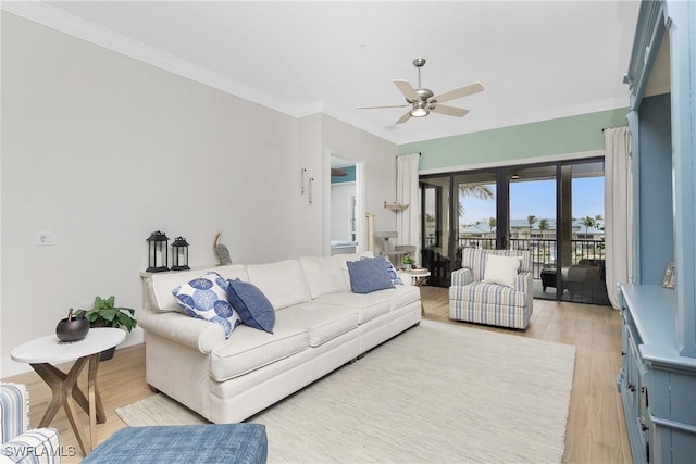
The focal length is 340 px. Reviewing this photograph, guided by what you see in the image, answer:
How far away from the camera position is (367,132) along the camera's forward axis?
5.97 metres

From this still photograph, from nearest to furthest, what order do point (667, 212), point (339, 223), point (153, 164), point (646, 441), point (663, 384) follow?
point (663, 384) < point (646, 441) < point (667, 212) < point (153, 164) < point (339, 223)

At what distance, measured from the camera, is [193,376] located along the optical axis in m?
2.11

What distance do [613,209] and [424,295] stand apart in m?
3.02

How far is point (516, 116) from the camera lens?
5.55m

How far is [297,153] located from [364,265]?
90.3 inches

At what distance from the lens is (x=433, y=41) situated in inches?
132

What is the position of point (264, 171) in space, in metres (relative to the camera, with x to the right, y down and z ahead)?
(-1.15, -0.84, 4.71)

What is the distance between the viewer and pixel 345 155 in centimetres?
548

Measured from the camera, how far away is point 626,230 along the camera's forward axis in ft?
15.2

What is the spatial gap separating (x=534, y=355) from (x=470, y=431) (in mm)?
1522

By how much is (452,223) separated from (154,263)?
487 cm

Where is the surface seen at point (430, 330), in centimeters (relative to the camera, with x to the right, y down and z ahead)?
(93, 113, 389)

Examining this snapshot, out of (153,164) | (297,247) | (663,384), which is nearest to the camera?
(663,384)

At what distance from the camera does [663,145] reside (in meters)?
2.26

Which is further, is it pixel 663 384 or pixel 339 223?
pixel 339 223

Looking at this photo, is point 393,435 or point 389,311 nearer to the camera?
point 393,435

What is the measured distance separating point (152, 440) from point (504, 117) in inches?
239

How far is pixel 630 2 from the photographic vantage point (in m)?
2.72

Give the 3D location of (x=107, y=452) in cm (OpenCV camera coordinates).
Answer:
(-83, 76, 118)

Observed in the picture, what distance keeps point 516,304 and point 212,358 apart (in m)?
3.30

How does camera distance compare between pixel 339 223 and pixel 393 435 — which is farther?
pixel 339 223

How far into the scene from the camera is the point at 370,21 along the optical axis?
119 inches
